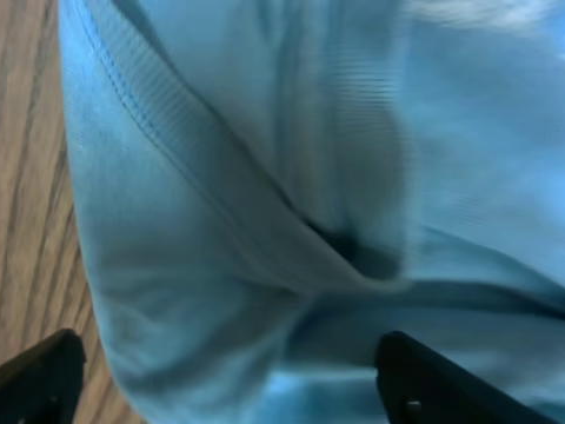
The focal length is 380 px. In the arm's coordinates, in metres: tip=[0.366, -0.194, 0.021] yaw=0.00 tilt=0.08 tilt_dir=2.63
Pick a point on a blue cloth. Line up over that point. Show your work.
Blue cloth: pixel (339, 153)
Going straight down, the gripper lands at: (235, 293)
Offset right in the image: about 0.026 m
Offset up in the image: about 0.044 m
Image right, in the arm's axes = (cos(yaw), sin(yaw)) = (cos(0.00), sin(0.00)) = (1.000, 0.000)
Image up, in the arm's axes = (-sin(yaw), cos(yaw)) = (0.000, 1.000)
Move = offset right * image right + offset up * image up = 0.026 * (1.000, 0.000) + 0.044 * (0.000, 1.000) = (0.026, 0.044) m
Goal = tip + move = (0.366, -0.194) + (0.026, 0.044) = (0.392, -0.150) m
Distance to move = sqrt(0.026^2 + 0.044^2) = 0.051 m
Lined up before moving (within 0.02 m)? 0.051 >= 0.02, so no
